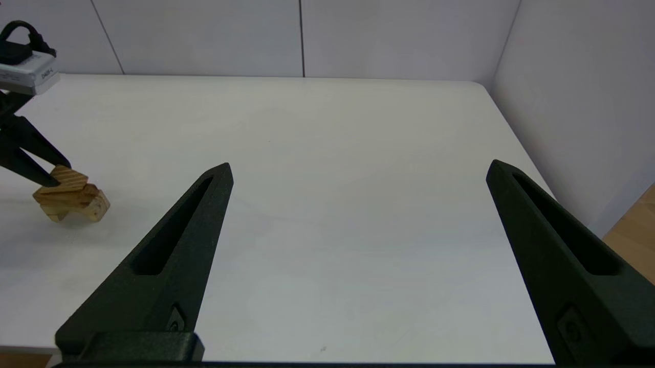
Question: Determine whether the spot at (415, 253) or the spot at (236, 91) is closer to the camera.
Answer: the spot at (415, 253)

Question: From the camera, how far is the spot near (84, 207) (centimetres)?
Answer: 40.5 cm

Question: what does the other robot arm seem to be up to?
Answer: it seems to be picking up or stacking small blocks.

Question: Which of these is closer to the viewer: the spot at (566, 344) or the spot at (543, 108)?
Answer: the spot at (566, 344)

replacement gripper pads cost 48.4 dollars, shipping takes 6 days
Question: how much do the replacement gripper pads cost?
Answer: the replacement gripper pads cost 48.4 dollars.

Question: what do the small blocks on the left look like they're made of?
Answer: they look like they're made of wood.

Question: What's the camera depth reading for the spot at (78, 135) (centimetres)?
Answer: 58.9 cm

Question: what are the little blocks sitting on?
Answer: they're sitting on the white tabletop.

